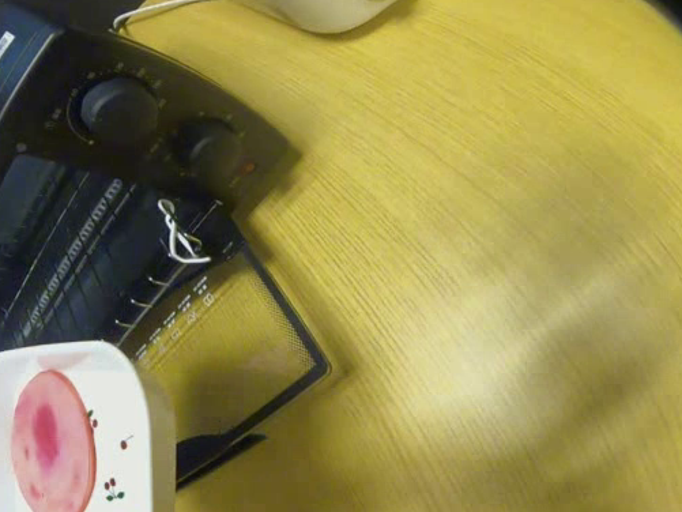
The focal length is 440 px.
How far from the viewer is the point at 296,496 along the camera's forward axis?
0.742 feet

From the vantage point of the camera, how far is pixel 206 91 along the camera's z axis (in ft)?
0.680

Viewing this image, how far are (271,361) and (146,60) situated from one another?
0.696ft

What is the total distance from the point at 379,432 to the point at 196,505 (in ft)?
0.504

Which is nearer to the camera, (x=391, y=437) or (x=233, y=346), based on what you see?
(x=391, y=437)

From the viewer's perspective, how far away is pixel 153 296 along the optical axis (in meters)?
0.272

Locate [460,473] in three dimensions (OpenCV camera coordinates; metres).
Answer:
(0.072, 0.117, 0.196)

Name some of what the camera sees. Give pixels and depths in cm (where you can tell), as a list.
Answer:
- toaster oven (101, 218): 31.4 cm
- pink food slice (53, 451)
- wooden table (512, 327): 21.5 cm

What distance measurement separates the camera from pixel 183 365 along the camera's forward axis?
0.299m

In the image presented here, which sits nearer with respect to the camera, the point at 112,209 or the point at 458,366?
the point at 458,366

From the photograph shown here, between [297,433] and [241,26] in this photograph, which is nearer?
[297,433]

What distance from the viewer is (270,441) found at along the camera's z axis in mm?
248

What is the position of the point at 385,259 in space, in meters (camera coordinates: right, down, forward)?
(0.027, 0.001, 0.261)

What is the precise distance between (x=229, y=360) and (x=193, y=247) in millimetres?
93

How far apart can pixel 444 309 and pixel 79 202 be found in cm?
29.9

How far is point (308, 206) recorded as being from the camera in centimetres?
29.8

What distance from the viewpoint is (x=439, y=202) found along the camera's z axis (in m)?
0.257

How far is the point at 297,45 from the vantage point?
354 millimetres
